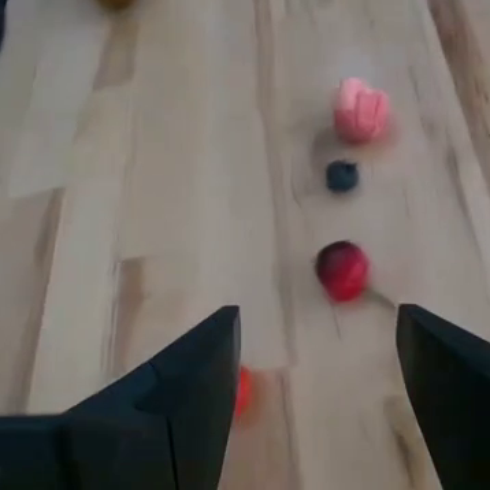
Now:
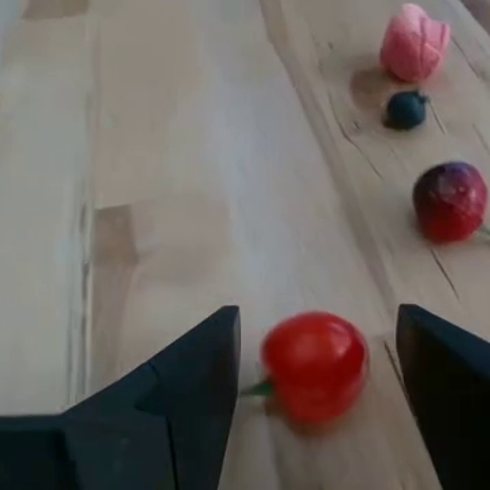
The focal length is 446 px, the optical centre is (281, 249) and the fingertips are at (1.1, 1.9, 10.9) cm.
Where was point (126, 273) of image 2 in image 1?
[135, 310]
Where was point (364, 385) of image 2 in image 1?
[261, 409]
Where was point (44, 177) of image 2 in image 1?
[95, 232]
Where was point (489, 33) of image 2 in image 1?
[453, 76]
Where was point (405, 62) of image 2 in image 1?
[346, 132]
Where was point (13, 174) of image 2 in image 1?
[79, 229]
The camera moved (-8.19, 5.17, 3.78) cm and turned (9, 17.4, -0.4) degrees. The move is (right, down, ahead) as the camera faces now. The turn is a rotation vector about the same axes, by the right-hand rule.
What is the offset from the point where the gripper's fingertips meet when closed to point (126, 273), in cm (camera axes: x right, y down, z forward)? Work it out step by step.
Same point in image 1: (135, 310)
Lens distortion: small
Corrected for the turn = (135, 310) rotated by (-9, -17.4, 0.4) degrees = (-48, 400)
Shift in x = -48 − 126 = -174 px
Pixels from centre = -48 − 281 = -329 px
Depth = (focal length × move right − pixels from centre × move ahead) / shift = (446 × (-8.19) − (-329) × 3.78) / (-174) = (-3652.74 − (-1243.62)) / (-174) = -2409.12 / (-174) = 13.8 cm
Right of the camera = (x − centre x) × depth / focal length = (126 − 281) × 13.8 / 446 = -4.8 cm
Down from the camera = (y − centre y) × depth / focal length = (273 − 249) × 13.8 / 446 = 0.7 cm
From the fingertips = (right, down, depth) − fingertips = (-4.8, 0.7, 13.8) − (1.1, 1.9, 10.9) = (-5.9, -1.2, 2.9) cm
Between the fingers? no
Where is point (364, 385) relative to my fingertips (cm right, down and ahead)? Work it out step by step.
Same point in image 1: (261, 409)
Lens distortion: small
Corrected for the turn = (261, 409) rotated by (-9, -17.4, 0.4) degrees = (110, 507)
Shift in x = 110 − 364 = -254 px
Pixels from centre = 110 − 281 = -171 px
Depth = (focal length × move right − pixels from centre × move ahead) / shift = (446 × (-8.19) − (-171) × 3.78) / (-254) = (-3652.74 − (-646.38)) / (-254) = -3006.36 / (-254) = 11.8 cm
Right of the camera = (x − centre x) × depth / focal length = (364 − 281) × 11.8 / 446 = 2.2 cm
Down from the camera = (y − centre y) × depth / focal length = (385 − 249) × 11.8 / 446 = 3.6 cm
From the fingertips = (right, down, depth) − fingertips = (2.2, 3.6, 11.8) − (1.1, 1.9, 10.9) = (1.1, 1.7, 0.9) cm
Between the fingers? no
